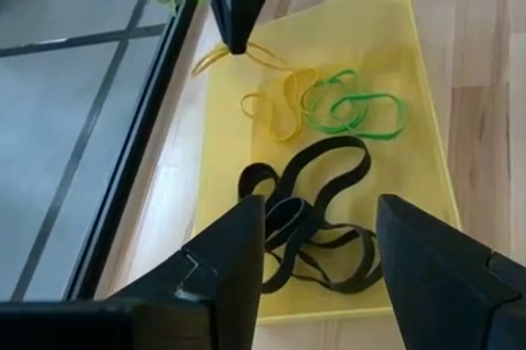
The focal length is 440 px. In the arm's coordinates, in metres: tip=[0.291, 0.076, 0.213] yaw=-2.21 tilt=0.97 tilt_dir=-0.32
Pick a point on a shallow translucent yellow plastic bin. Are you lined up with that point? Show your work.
Shallow translucent yellow plastic bin: at (354, 32)
Going straight down, the gripper lands at: (453, 335)
Error right in the image ≈ -0.033 m
Error up in the image ≈ 0.256 m
Image right, in the arm's axes = (cos(yaw), sin(yaw)) = (cos(-2.21), sin(-2.21)) = (-0.597, -0.803)
Image up, in the arm's axes = (-sin(yaw), cos(yaw)) = (0.803, -0.597)
Move = error right × image right + error up × image up = -0.033 × (-0.597, -0.803) + 0.256 × (0.803, -0.597) = (0.225, -0.126) m
Target = tip + move = (0.291, 0.076) + (0.225, -0.126) = (0.516, -0.050) m
Distance to move = √(0.225² + (-0.126)²) = 0.258 m
Lined up (within 0.02 m)? 0.258 ≥ 0.02, so no
